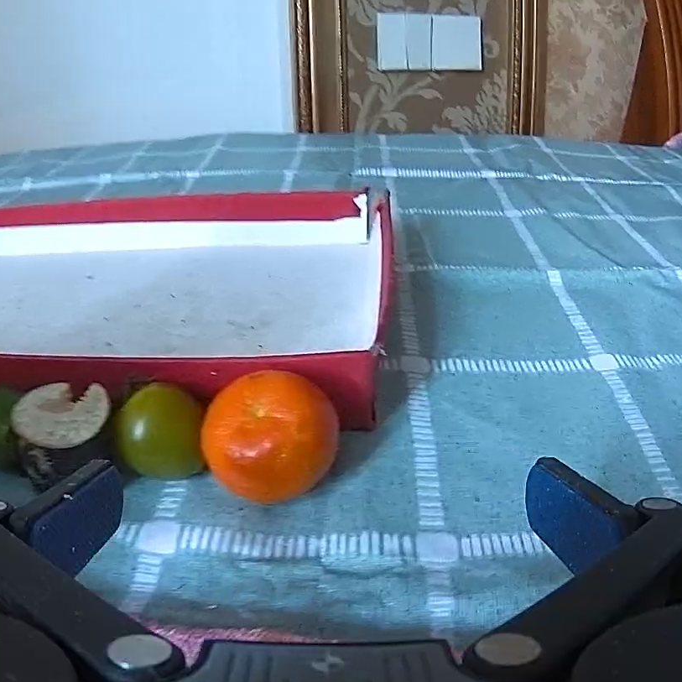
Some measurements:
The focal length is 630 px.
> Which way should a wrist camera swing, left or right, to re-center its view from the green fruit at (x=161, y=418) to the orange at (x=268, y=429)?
right
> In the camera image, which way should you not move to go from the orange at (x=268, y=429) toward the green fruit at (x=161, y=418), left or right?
right
